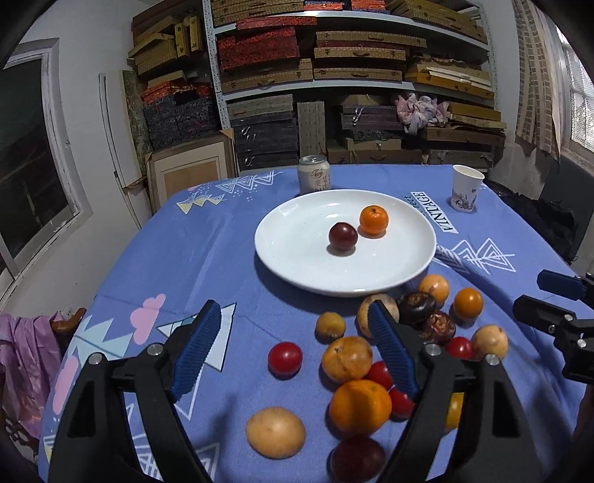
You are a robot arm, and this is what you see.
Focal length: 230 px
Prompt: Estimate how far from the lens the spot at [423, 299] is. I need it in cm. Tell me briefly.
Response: Estimated at 19.5 cm.

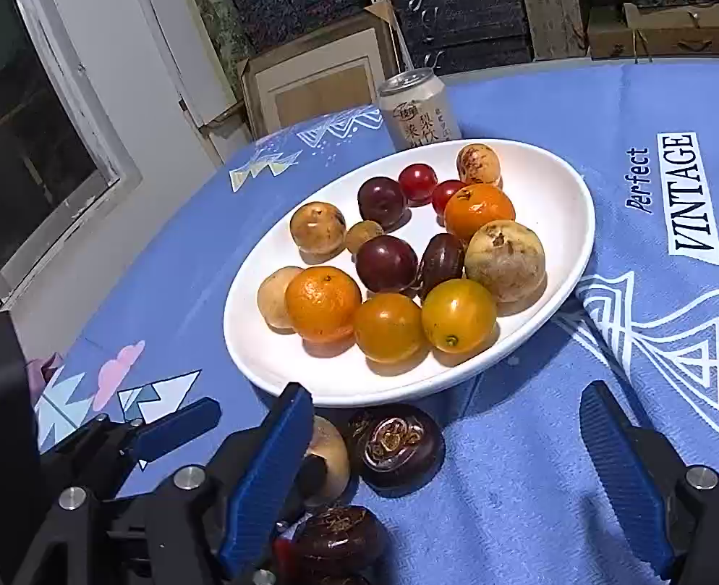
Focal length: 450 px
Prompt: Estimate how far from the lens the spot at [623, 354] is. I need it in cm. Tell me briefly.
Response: Estimated at 17.3 cm.

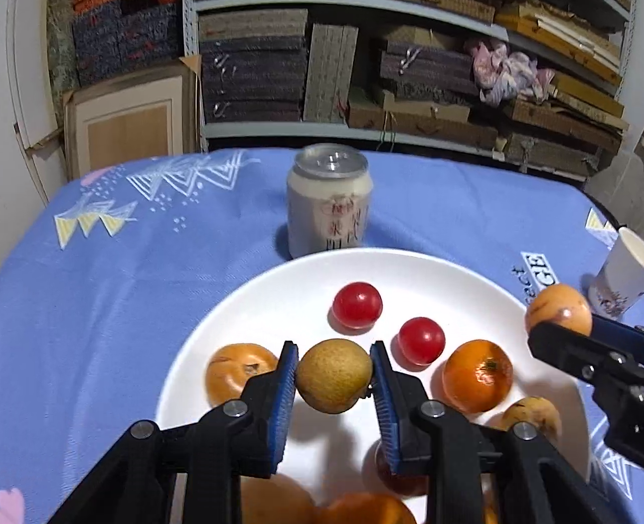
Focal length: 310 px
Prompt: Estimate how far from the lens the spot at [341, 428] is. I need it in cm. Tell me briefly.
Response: Estimated at 15.8 cm.

